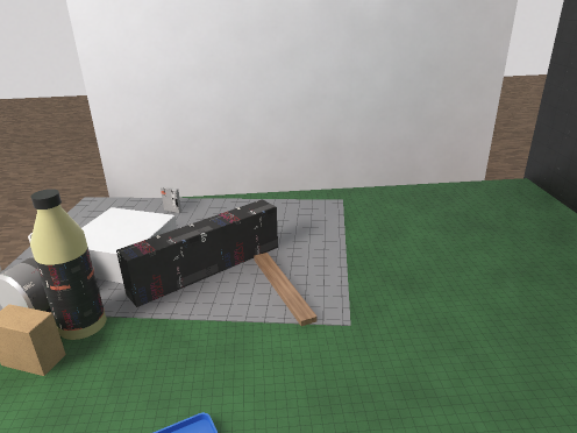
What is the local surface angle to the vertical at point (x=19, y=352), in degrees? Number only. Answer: 0
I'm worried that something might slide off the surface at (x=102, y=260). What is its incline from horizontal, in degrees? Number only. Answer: 90
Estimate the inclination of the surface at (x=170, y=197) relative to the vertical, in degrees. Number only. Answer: 1
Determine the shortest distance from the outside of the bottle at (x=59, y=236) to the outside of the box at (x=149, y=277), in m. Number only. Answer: 0.041
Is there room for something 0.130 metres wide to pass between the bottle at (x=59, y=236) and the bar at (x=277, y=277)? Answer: Yes
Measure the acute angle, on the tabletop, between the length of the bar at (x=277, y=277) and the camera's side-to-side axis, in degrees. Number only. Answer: 66
